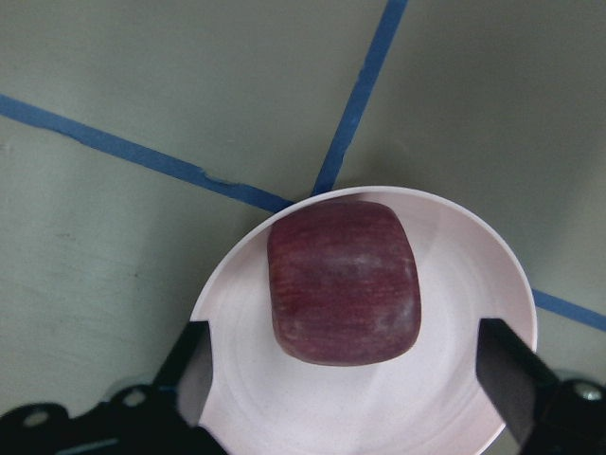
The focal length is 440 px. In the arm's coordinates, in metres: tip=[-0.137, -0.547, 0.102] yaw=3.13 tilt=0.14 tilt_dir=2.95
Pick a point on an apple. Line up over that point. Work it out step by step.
Apple: at (342, 282)
Going straight down, the gripper lands at: (335, 316)
Gap right in the picture ~ 0.003 m
Gap up in the picture ~ 0.013 m
Picture right, in the arm's axes = (cos(yaw), sin(yaw)) = (cos(3.13), sin(3.13)) = (-1.000, 0.012)
Picture up, in the arm's axes = (-sin(yaw), cos(yaw)) = (-0.012, -1.000)
Move = gap right * picture right + gap up * picture up = 0.003 * (-1.000, 0.012) + 0.013 * (-0.012, -1.000) = (-0.003, -0.013) m
Target = tip + move = (-0.137, -0.547) + (-0.003, -0.013) = (-0.140, -0.560) m
Distance to move = sqrt((-0.003)**2 + (-0.013)**2) = 0.013 m
Lined up already (within 0.02 m)? 0.013 < 0.02, so yes
